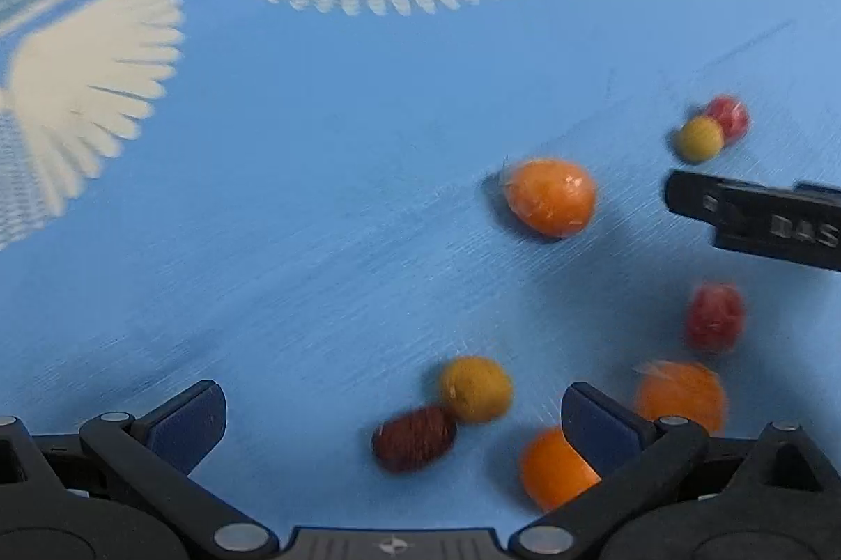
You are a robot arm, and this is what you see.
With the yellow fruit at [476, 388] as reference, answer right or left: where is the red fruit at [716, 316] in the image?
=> Right
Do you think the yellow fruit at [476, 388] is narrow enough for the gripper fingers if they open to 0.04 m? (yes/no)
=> Yes
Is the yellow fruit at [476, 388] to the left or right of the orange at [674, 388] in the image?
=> Left
